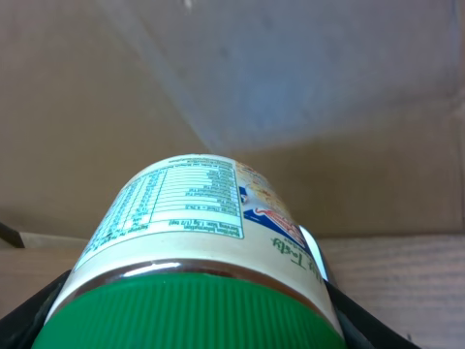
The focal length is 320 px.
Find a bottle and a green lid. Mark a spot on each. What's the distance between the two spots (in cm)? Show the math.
Bottle: at (195, 276), depth ≈ 5.9 cm
Green lid: at (165, 310), depth ≈ 5.5 cm
Offset across the image ≈ 0.7 cm
Depth offset = 5.9 − 5.5 = 0.4 cm
Distance = √(offset across the image² + depth offset²) = √(0.7² + 0.4²) = 0.8 cm
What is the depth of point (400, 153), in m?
0.181
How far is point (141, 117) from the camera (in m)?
0.224
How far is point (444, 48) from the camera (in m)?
0.133
